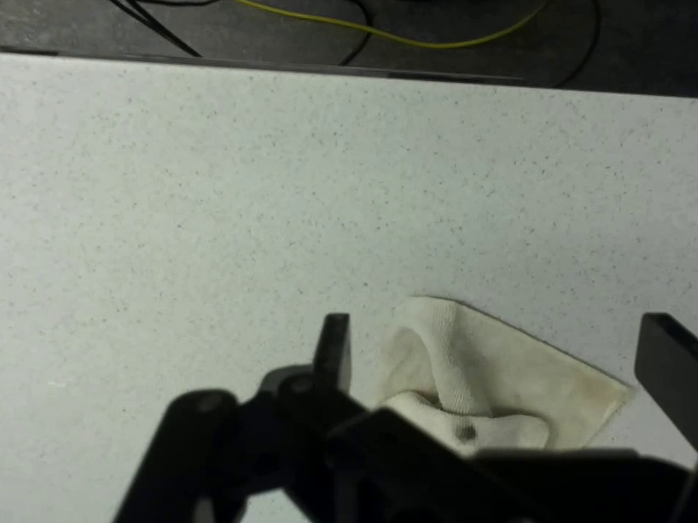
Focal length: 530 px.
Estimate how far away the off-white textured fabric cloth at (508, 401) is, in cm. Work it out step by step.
Physical size ≈ 17.8 cm
Edge pixels: (385, 341), (589, 440)
Size in the image = √((589 − 385)² + (440 − 341)²) = 227 px
Distance = focal length × physical size / size in the image = 530 × 17.8 / 227 = 41.6 cm
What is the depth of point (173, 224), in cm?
39.0
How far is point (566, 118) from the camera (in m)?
0.352
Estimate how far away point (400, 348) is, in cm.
40.0
